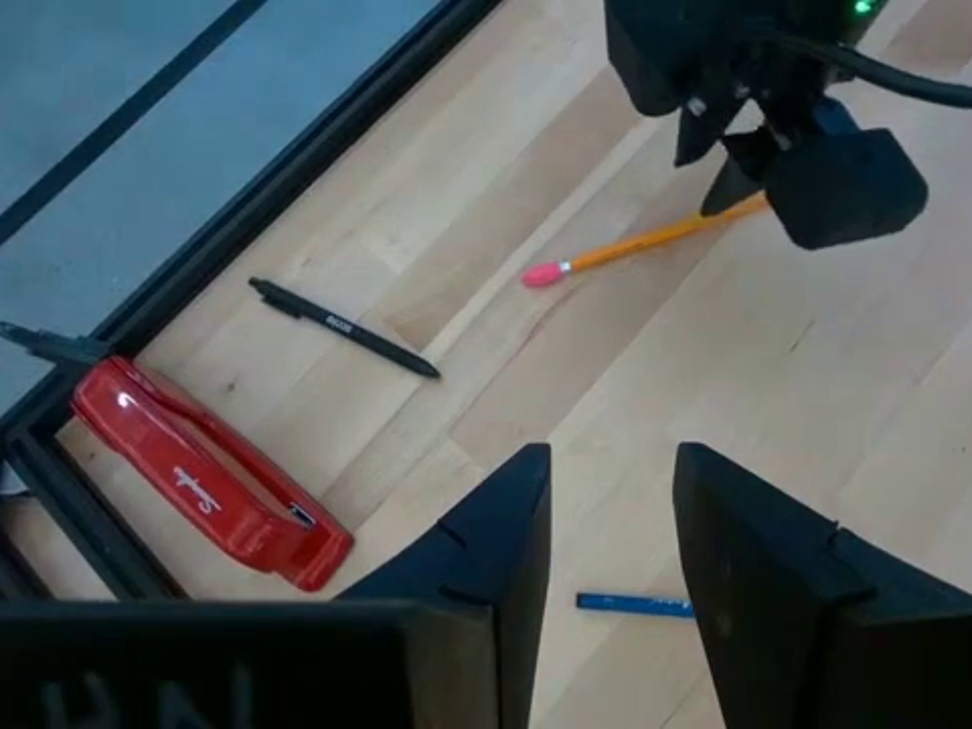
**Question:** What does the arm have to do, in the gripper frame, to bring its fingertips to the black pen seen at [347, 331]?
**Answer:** Left by 139 millimetres, then down by 61 millimetres, then forward by 295 millimetres.

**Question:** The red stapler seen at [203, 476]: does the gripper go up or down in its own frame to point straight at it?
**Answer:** Down.

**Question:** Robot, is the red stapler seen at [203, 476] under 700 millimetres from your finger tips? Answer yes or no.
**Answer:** Yes.

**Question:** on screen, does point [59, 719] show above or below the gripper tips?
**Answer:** Below.

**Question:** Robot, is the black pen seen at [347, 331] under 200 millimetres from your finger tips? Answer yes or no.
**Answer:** No.

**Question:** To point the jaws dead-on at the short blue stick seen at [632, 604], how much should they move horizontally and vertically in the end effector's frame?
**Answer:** Right by 31 millimetres, then down by 177 millimetres.

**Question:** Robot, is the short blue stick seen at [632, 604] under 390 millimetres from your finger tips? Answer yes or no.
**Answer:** Yes.

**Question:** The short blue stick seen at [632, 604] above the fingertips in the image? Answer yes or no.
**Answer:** No.

